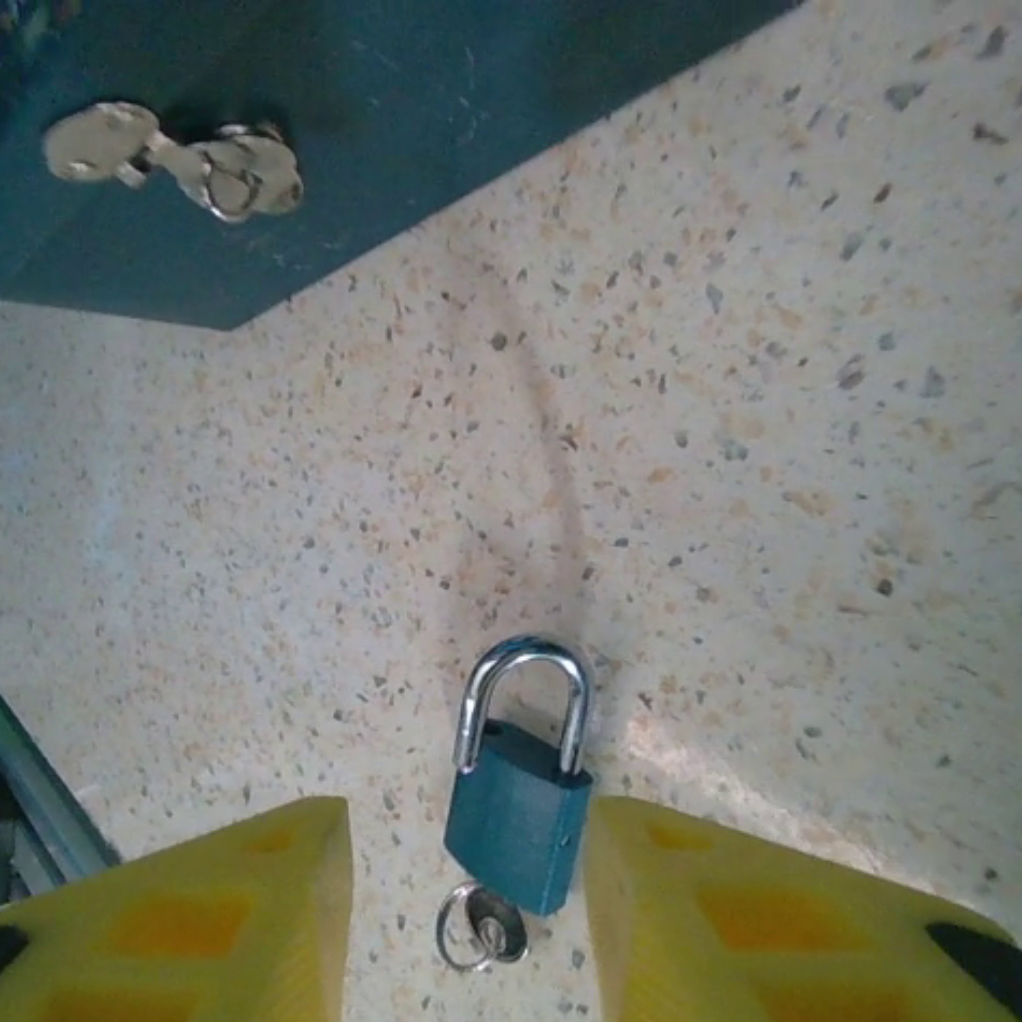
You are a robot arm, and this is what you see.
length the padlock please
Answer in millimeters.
approximately 45 millimeters
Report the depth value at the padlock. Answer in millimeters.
approximately 139 millimeters
